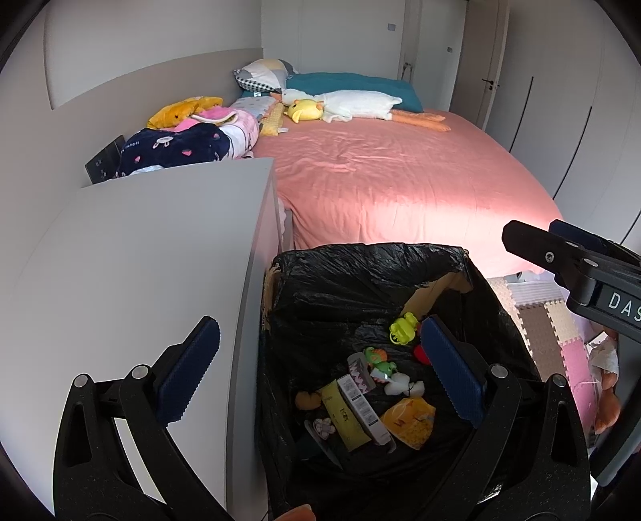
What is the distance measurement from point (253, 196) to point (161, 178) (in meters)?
0.192

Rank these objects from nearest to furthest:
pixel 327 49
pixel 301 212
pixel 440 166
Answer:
pixel 301 212
pixel 440 166
pixel 327 49

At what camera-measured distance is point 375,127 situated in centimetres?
125.1

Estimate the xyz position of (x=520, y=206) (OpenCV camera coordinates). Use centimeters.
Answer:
(89.9, -22.3, 83.9)

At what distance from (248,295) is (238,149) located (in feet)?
2.234

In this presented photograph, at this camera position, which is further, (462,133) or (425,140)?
(462,133)

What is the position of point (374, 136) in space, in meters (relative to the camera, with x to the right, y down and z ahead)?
(0.269, -0.625, 1.161)

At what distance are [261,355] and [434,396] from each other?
1.120ft

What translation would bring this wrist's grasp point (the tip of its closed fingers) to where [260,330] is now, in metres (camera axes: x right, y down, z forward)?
(-0.073, 0.053, 0.142)

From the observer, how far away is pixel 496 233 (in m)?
0.858

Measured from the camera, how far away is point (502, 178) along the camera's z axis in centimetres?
97.8

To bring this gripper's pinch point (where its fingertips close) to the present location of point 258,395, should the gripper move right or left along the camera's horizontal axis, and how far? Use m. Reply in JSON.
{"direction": "left", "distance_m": 0.068}

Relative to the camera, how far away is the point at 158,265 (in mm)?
217

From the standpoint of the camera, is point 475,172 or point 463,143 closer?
point 475,172

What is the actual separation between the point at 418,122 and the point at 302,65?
1.681 metres

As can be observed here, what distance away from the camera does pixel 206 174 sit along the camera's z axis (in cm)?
33.3

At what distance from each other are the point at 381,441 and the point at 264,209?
41.0 centimetres

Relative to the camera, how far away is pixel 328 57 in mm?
2062

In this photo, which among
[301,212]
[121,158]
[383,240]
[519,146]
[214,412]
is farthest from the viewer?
[519,146]

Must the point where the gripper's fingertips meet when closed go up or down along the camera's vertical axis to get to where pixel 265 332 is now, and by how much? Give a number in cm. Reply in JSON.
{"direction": "down", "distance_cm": 5.7}

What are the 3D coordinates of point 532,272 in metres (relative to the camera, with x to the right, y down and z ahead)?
(1.380, 0.111, 1.188)

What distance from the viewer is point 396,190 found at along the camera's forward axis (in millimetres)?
830

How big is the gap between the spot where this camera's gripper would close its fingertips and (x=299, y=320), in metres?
0.281

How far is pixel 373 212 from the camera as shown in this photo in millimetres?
809

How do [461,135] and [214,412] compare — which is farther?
[461,135]

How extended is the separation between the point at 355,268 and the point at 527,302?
1.320 meters

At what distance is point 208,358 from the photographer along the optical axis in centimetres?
9.3
